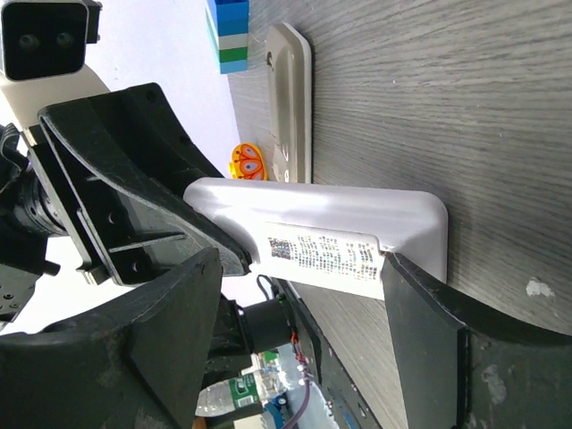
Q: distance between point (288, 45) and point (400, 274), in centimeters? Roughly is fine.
Roughly 17 cm in a straight line.
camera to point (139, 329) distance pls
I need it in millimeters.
Close to 79 mm.
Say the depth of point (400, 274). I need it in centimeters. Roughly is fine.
Maybe 12 cm.
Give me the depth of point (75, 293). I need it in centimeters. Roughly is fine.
Looks like 74 cm.
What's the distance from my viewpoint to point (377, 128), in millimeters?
I'd say 184 mm.
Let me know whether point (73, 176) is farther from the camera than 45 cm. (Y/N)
N.
